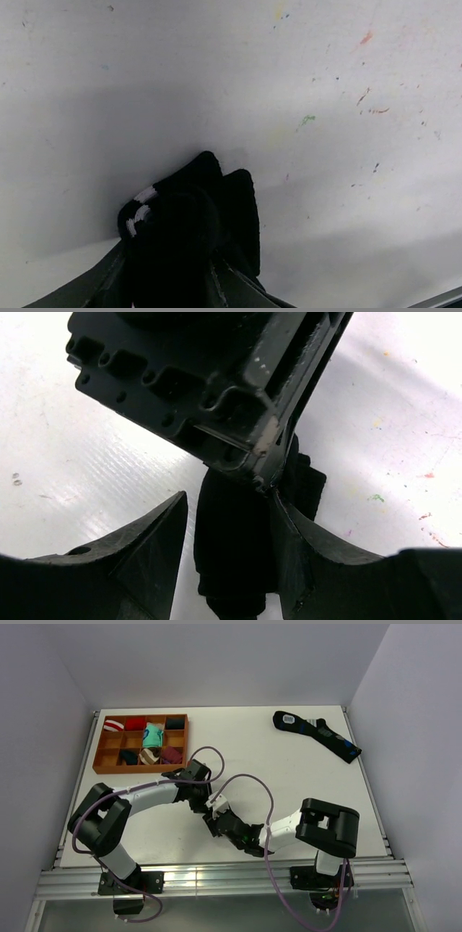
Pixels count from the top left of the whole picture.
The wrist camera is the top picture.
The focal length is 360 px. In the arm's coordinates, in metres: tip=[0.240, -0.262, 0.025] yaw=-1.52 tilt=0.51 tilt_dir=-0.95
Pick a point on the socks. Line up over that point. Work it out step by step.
Socks: at (236, 214)
Going straight down, the gripper lands at: (153, 223)
Gap right in the image ~ 0.033 m
Gap up in the image ~ 0.005 m
Image right, in the arm's axes = (cos(yaw), sin(yaw)) = (cos(-1.52), sin(-1.52)) = (0.051, -0.999)
Image up, in the arm's axes = (-sin(yaw), cos(yaw)) = (0.999, 0.051)
Move = gap right * image right + gap up * image up = 0.033 * (0.051, -0.999) + 0.005 * (0.999, 0.051) = (0.007, -0.033) m
Goal = tip + move = (0.240, -0.262) + (0.007, -0.033) = (0.247, -0.295) m
Length of the move = sqrt(0.007**2 + (-0.033)**2) = 0.034 m
Lined up before moving (within 0.02 m)? 0.034 >= 0.02, so no
